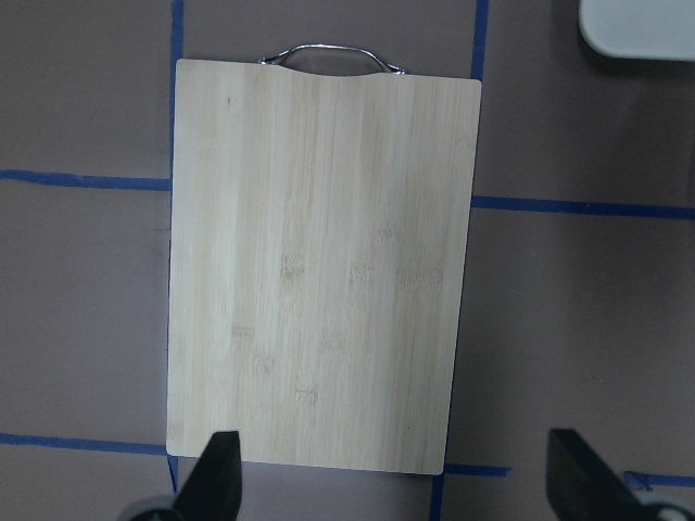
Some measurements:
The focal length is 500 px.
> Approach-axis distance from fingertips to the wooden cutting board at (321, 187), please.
26.0 cm.
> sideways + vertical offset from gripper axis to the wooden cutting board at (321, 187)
3.8 cm to the left, 9.0 cm up.
